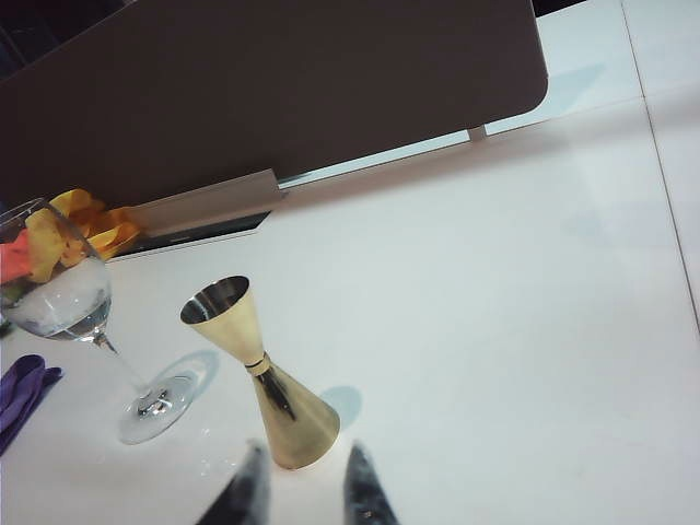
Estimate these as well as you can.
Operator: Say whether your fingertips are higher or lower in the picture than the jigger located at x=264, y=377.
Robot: lower
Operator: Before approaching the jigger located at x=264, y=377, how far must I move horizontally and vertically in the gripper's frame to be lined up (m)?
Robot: left by 0.053 m and down by 0.145 m
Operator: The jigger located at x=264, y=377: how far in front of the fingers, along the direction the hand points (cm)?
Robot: 16.6 cm
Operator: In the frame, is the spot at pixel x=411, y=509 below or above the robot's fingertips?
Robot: below
